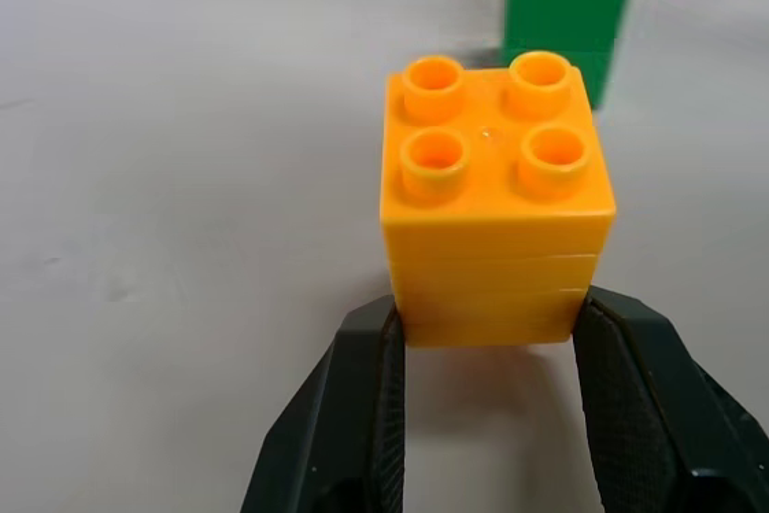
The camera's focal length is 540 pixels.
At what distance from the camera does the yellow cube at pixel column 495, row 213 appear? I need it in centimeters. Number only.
7.7
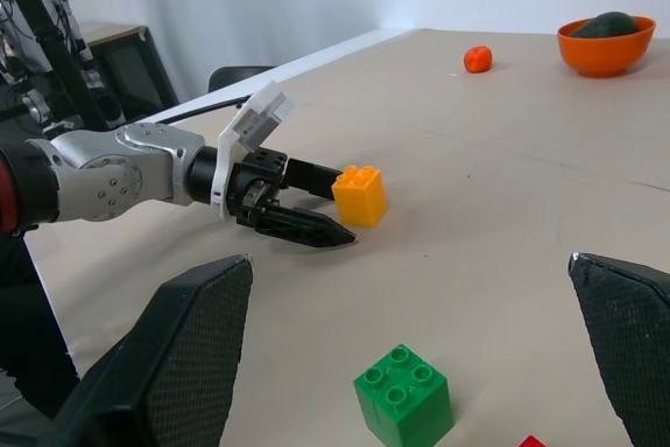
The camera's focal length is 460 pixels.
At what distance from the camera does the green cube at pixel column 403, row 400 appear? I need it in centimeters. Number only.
18.8
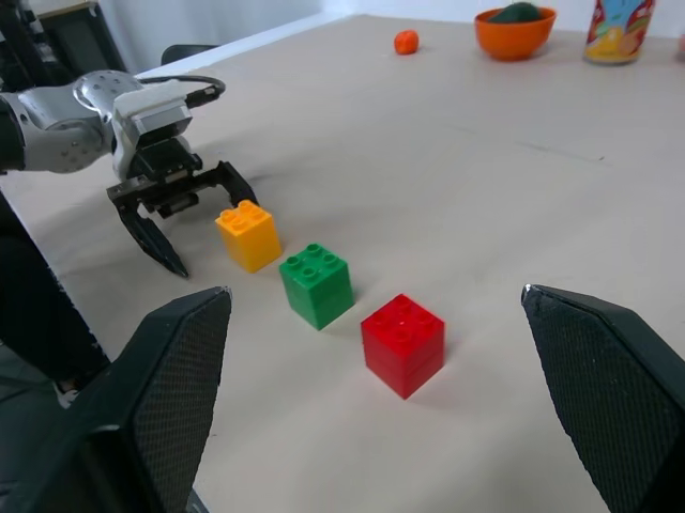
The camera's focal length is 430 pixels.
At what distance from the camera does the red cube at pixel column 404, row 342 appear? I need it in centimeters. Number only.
19.3
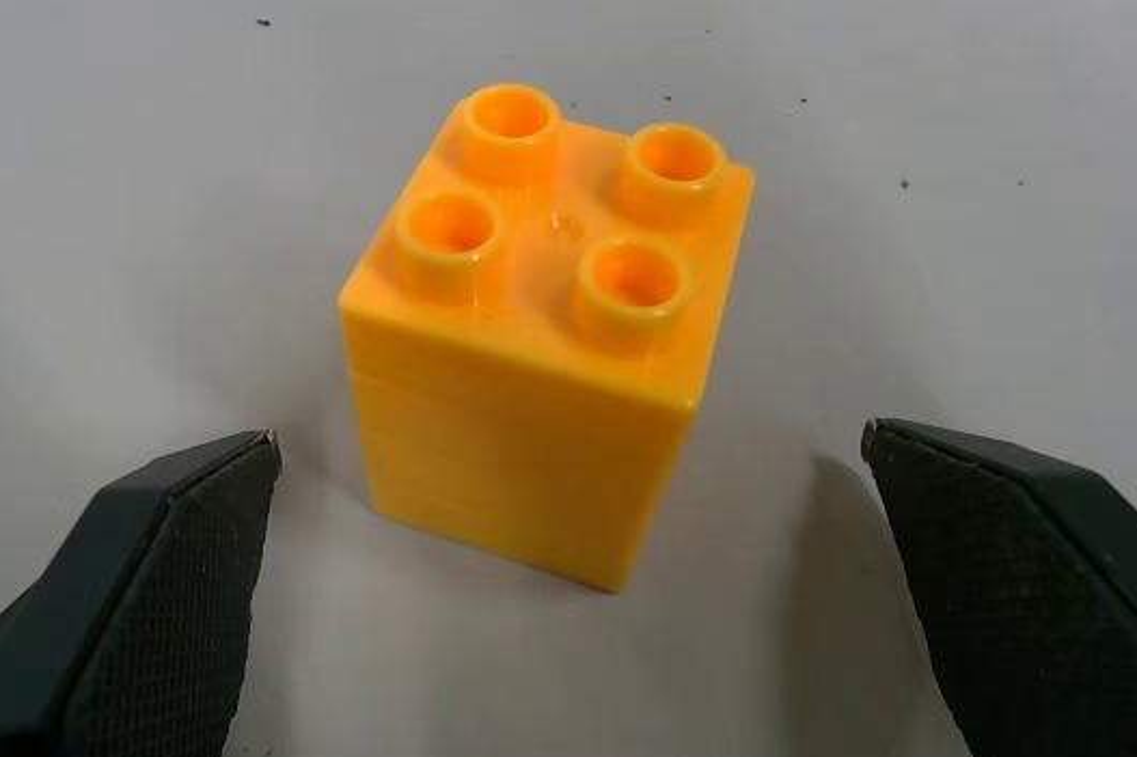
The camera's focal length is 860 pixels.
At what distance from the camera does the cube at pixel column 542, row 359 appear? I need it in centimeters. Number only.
7.2
